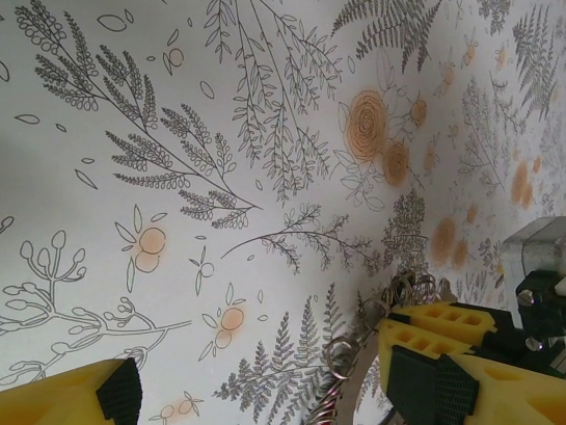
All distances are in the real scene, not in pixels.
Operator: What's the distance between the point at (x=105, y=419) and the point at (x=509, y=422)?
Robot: They're about 7.2 centimeters apart.
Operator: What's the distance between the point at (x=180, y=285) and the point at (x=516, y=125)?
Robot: They're about 37.8 centimeters apart.
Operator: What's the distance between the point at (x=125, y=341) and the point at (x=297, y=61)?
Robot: They're about 14.0 centimeters apart.
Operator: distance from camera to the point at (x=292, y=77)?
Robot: 18.7 centimeters or so.
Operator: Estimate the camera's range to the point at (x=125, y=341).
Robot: It's 15.1 centimeters away.
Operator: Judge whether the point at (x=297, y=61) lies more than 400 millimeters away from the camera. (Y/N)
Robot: N
